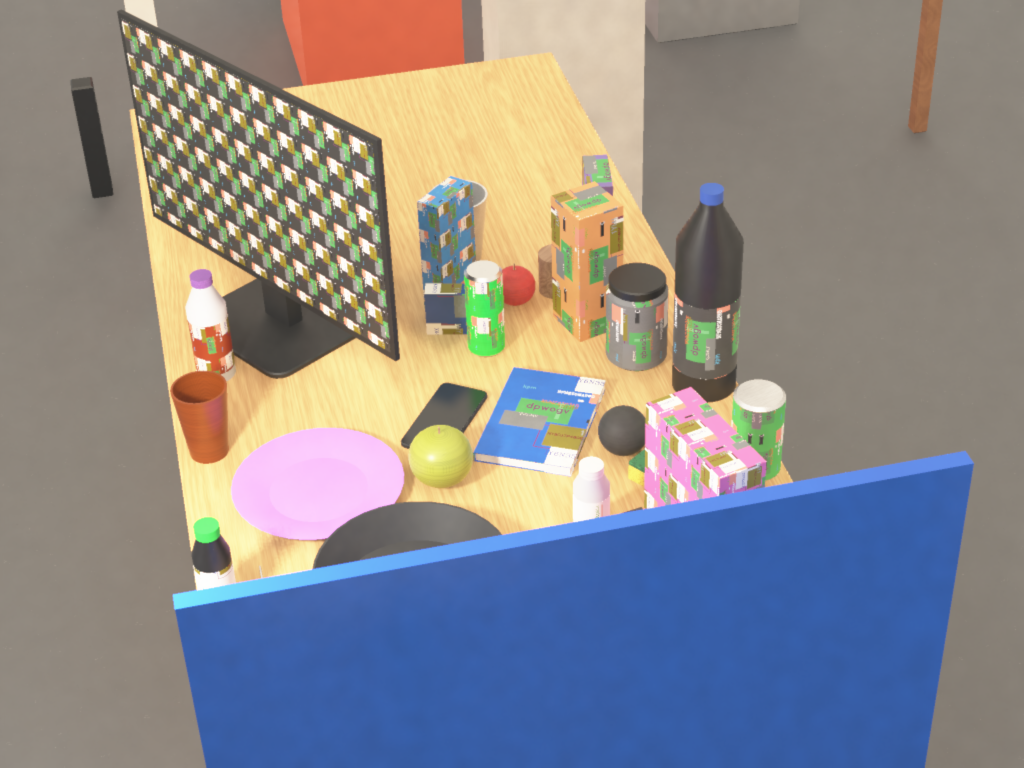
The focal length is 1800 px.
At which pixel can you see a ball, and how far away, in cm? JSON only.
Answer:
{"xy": [622, 430], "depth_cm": 232.3}

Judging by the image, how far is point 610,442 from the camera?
2332 mm

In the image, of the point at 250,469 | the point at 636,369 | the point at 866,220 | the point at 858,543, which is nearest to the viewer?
the point at 858,543

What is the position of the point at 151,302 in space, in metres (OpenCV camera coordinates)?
(-0.752, -0.170, 3.763)

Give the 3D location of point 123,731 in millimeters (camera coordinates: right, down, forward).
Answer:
(-606, 542, 2817)

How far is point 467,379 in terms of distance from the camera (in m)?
2.510

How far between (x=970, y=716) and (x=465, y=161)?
1.198 meters

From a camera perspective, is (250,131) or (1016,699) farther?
(1016,699)

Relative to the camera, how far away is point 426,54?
14.453 feet

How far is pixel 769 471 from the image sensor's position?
230.5 cm

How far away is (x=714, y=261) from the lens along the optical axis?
231.4 cm

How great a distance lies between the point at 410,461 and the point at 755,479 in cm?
48.3

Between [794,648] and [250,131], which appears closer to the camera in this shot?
[794,648]

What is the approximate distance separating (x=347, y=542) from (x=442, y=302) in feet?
1.581

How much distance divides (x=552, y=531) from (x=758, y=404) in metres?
0.605

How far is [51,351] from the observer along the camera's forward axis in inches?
143.07

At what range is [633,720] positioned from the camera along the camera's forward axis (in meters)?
1.886

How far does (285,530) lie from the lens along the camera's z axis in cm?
225.0
